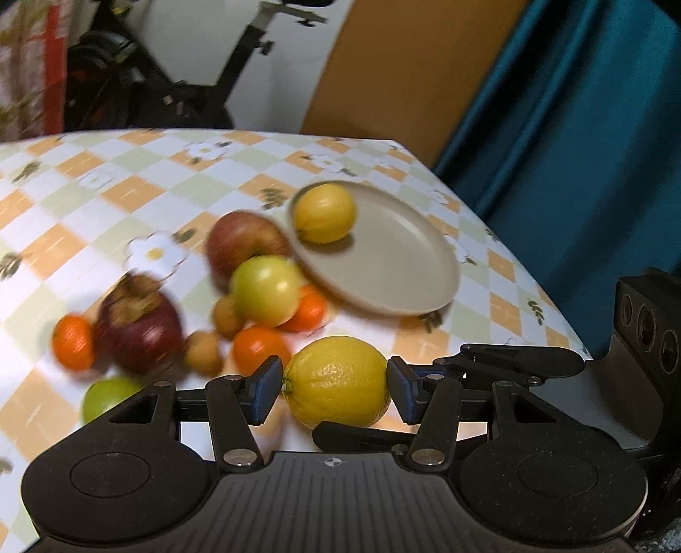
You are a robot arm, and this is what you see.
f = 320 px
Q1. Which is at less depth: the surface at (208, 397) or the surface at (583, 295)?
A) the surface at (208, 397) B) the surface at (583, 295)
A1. A

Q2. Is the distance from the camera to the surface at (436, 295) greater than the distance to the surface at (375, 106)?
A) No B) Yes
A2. A

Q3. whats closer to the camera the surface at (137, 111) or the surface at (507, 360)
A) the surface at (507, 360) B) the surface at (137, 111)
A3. A

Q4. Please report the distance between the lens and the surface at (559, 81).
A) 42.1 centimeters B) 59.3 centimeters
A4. A

